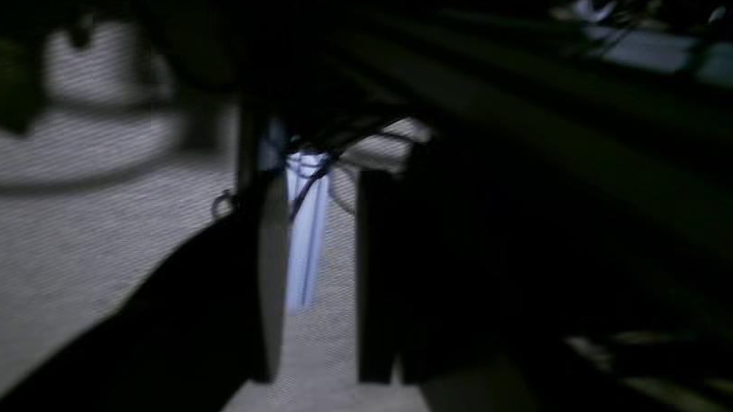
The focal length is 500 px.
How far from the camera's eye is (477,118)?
0.822 feet

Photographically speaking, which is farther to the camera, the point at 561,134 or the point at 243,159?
the point at 243,159

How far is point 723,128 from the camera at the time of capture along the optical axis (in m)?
0.15

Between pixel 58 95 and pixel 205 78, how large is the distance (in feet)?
0.49

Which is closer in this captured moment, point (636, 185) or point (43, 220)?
point (636, 185)

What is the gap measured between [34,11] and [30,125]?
11.3cm

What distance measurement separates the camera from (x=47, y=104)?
0.50 m

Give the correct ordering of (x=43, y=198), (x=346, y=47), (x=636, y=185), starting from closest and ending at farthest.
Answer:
(x=636, y=185) < (x=346, y=47) < (x=43, y=198)

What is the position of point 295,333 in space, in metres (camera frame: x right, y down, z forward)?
(-0.109, 0.193, 0.733)

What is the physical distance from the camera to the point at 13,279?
1.847 ft

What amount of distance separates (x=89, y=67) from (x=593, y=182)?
500mm

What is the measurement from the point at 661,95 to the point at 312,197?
444 mm

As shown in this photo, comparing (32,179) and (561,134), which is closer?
(561,134)

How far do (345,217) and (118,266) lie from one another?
30.0 centimetres

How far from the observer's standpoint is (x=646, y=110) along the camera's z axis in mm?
176

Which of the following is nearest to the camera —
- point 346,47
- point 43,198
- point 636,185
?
point 636,185

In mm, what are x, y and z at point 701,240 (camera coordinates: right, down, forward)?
(100, 11, 154)

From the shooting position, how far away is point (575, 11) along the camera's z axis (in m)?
0.59

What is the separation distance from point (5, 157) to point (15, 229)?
0.09 meters

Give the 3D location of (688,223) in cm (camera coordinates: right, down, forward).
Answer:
(9.9, 0.6, 15.8)

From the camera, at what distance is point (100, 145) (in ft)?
1.76

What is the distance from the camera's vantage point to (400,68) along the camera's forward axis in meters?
0.32

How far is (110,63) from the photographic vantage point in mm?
506
